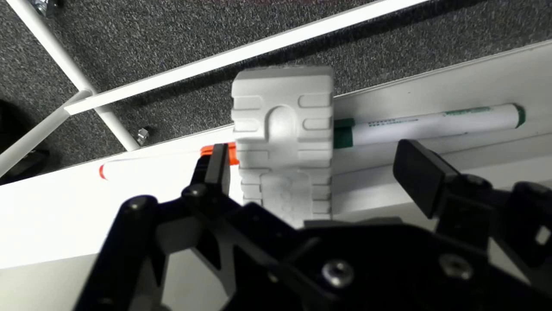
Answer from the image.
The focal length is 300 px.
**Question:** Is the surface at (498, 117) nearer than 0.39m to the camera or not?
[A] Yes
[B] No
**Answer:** A

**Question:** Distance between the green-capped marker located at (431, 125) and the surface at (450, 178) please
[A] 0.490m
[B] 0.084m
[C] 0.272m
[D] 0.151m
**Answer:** B

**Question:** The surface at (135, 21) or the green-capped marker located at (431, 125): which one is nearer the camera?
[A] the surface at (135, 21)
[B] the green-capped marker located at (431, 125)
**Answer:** B

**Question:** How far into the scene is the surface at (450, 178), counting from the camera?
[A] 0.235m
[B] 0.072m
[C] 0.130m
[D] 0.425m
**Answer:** C

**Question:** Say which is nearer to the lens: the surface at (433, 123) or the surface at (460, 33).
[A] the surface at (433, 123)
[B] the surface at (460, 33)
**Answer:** A

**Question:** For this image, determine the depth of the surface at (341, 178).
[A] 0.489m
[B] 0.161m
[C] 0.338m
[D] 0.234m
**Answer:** D

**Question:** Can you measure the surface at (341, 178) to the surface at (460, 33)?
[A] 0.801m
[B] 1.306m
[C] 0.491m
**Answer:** A

